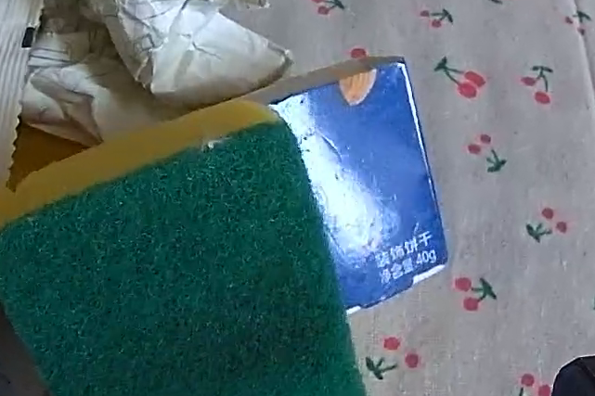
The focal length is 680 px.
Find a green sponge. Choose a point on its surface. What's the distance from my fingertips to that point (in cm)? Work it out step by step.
Where the fingertips would meet: at (270, 342), depth ≈ 12.9 cm
Green sponge: at (173, 297), depth ≈ 11.3 cm
Forward = object depth − fingertip depth = 11.3 − 12.9 = -1.6 cm
Right of the fingertips ≈ -1.7 cm
Down from the fingertips ≈ -1.2 cm
Distance = √(forward² + right² + down²) = √((-1.6)² + (-1.7)² + (-1.2)²) = 2.6 cm
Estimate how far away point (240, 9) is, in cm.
23.6
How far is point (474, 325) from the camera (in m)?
0.177
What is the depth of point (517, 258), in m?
0.187
